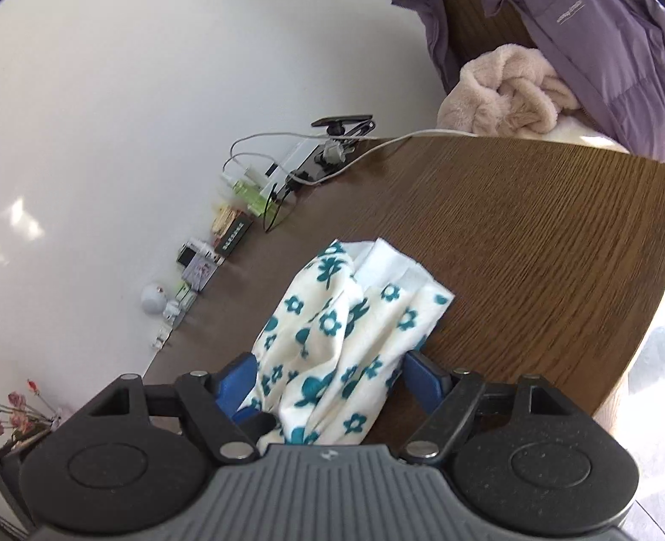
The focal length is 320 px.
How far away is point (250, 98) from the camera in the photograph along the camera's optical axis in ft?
2.304

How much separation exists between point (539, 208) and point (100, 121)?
2.981 ft

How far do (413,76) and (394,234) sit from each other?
79.3 centimetres

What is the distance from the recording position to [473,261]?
17.4 cm

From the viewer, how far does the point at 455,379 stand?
0.298 ft

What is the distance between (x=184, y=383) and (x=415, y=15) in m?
1.079

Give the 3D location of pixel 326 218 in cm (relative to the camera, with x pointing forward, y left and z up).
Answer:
(38.1, 0.8, 6.2)

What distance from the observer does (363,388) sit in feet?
0.437

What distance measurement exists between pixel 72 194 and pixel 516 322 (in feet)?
3.127

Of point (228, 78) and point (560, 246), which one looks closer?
point (560, 246)

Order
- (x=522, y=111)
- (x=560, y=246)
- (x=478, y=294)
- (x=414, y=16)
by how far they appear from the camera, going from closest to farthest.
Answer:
(x=560, y=246) < (x=478, y=294) < (x=522, y=111) < (x=414, y=16)

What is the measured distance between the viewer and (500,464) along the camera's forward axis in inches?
1.83

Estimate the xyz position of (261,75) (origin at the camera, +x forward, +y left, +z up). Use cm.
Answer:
(68.9, 17.8, 49.8)

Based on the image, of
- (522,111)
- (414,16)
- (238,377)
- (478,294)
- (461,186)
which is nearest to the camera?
(238,377)

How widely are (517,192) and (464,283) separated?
7.2 centimetres

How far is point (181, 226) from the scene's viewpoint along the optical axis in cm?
76.1

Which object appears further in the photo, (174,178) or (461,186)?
(174,178)

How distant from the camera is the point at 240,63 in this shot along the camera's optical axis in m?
0.660

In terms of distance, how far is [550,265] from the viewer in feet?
0.432

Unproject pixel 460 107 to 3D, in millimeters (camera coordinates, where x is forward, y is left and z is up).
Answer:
(413, -195, 250)

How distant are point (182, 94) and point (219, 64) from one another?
0.118 m

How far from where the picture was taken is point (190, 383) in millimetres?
80

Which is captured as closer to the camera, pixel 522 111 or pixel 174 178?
pixel 522 111
